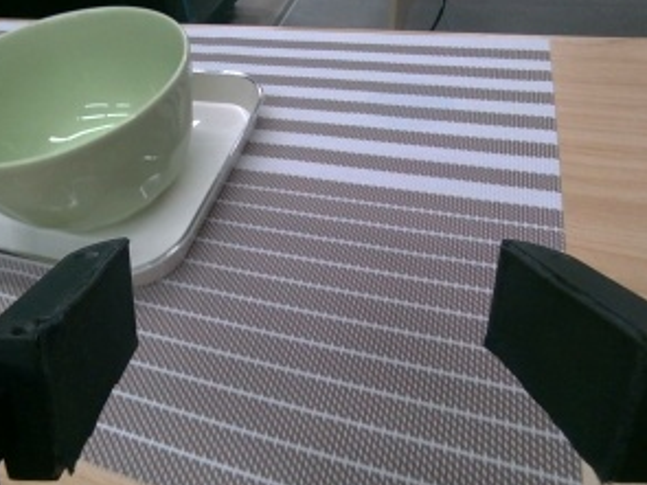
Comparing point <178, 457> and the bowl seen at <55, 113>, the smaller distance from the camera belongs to point <178, 457>.
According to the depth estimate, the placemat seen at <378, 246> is 211 mm from the camera.
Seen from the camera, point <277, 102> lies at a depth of 286 mm.
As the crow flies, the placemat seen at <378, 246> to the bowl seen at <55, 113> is 194 mm.
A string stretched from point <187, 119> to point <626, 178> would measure 200 mm.
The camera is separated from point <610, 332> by 71 mm.
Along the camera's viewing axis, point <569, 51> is 300 mm out.
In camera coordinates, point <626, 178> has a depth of 229 mm.
